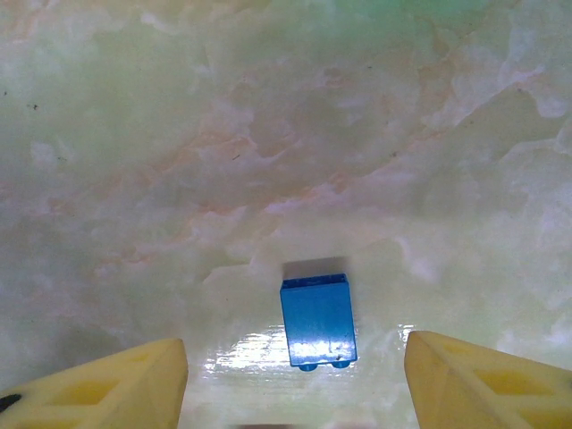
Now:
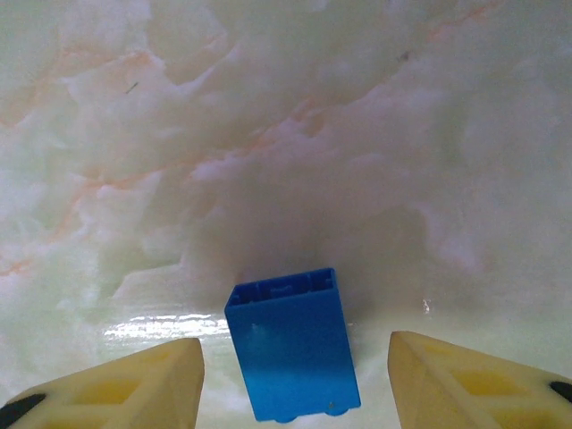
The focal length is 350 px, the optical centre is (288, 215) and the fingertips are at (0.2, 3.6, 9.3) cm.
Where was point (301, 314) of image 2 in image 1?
[325, 297]
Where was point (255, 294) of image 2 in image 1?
[296, 284]
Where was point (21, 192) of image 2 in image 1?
[157, 211]
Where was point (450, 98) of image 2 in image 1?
[418, 179]
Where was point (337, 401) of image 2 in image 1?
[342, 357]
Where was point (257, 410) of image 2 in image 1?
[292, 359]
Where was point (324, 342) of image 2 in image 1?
[338, 316]
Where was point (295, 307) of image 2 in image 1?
[322, 292]
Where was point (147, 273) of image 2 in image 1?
[227, 268]
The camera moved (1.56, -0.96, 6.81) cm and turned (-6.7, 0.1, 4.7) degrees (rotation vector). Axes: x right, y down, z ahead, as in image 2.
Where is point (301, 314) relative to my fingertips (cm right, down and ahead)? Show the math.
Match in image 1: (325, 297)
Lens distortion: small
Corrected for the turn = (325, 297) rotated by (6.7, -0.1, -4.7) degrees = (328, 252)
Parallax in y = 252 − 314 = -62 px
Pixels from centre = 252 − 215 = 37 px
Depth = (focal length × move down − pixels from centre × move ahead) ÷ parallax = (350 × (-0.96) − 37 × 6.81) ÷ (-62) = (-336 − 251.97) ÷ (-62) = -587.97 ÷ (-62) = 9.5 cm
Right of the camera = (x − centre x) × depth ÷ focal length = (301 − 288) × 9.5 ÷ 350 = 0.4 cm
Down from the camera = (y − centre y) × depth ÷ focal length = (314 − 215) × 9.5 ÷ 350 = 2.7 cm
From the fingertips = (right, down, depth) − fingertips = (0.4, 2.7, 9.5) − (0.2, 3.6, 9.3) = (0.2, -0.9, 0.2) cm
If I closed now, would that point be between the fingertips? maybe
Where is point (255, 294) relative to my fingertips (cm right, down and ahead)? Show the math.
Match in image 1: (296, 284)
Lens distortion: small
Corrected for the turn = (296, 284) rotated by (6.7, -0.1, -4.7) degrees = (299, 241)
Parallax in y = 241 − 294 = -53 px
Pixels from centre = 241 − 215 = 26 px
Depth = (focal length × move down − pixels from centre × move ahead) ÷ parallax = (350 × (-0.96) − 26 × 6.81) ÷ (-53) = (-336 − 177.06) ÷ (-53) = -513.06 ÷ (-53) = 9.7 cm
Right of the camera = (x − centre x) × depth ÷ focal length = (255 − 288) × 9.7 ÷ 350 = -0.9 cm
Down from the camera = (y − centre y) × depth ÷ focal length = (294 − 215) × 9.7 ÷ 350 = 2.2 cm
From the fingertips = (right, down, depth) − fingertips = (-0.9, 2.2, 9.7) − (0.2, 3.6, 9.3) = (-1.1, -1.4, 0.4) cm
If I closed now, would that point be between the fingertips? maybe
